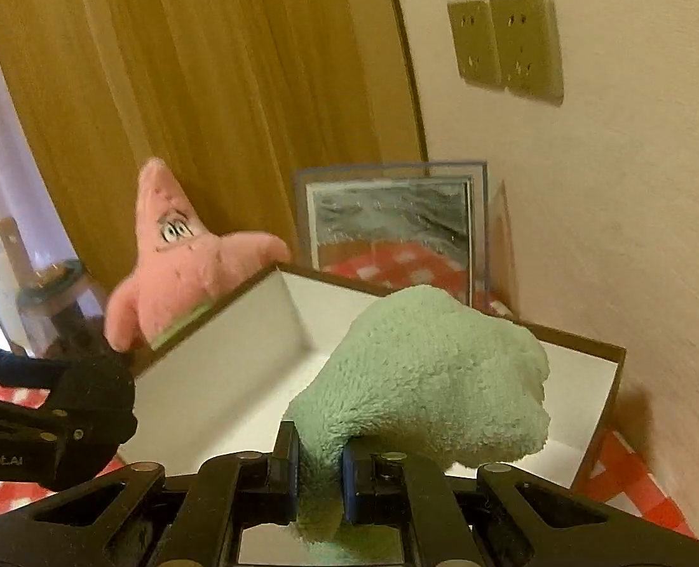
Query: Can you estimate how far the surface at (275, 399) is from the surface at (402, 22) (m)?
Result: I'd say 0.492 m.
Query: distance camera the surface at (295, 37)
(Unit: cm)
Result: I'd say 53.0 cm.
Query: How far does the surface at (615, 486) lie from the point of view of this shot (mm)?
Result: 306 mm, roughly.
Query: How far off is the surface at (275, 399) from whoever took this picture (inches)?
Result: It's 18.7 in away.
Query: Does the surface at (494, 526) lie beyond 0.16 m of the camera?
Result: no
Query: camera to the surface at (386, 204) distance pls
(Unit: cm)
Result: That's 50.1 cm.
